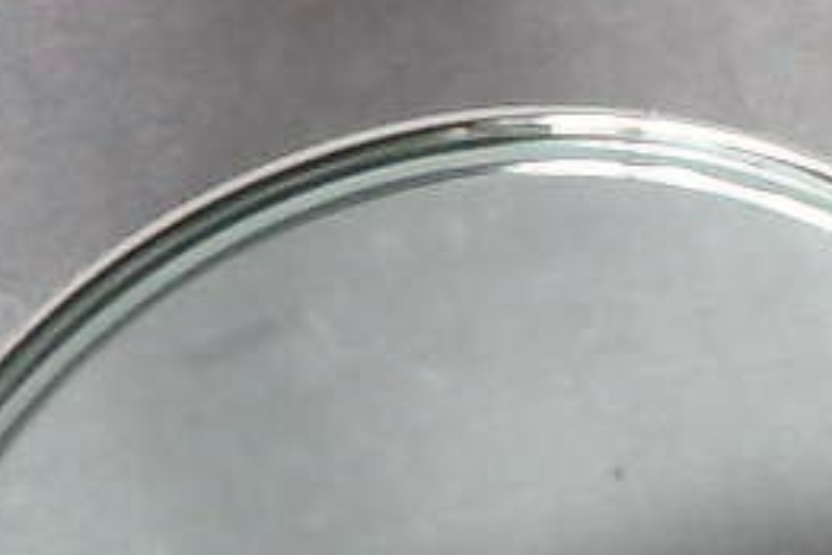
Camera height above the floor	377 mm
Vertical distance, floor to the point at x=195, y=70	0 mm
